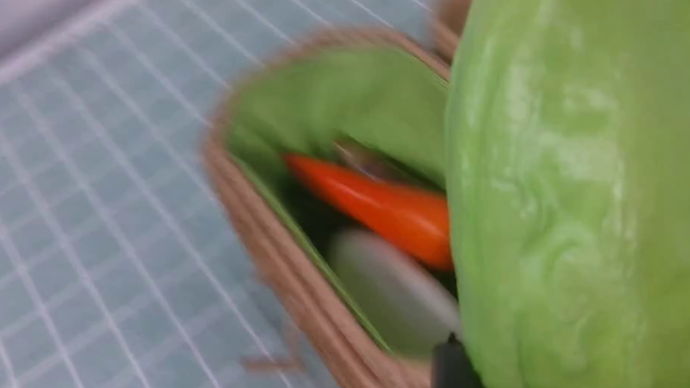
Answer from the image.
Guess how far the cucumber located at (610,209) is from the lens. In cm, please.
8.3cm.
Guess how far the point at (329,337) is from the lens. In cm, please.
34.8cm.
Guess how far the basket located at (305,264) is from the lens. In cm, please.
36.4cm.
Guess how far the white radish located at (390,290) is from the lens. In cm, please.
40.0cm.
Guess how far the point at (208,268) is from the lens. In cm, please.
53.2cm.
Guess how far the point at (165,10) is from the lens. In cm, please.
76.1cm.
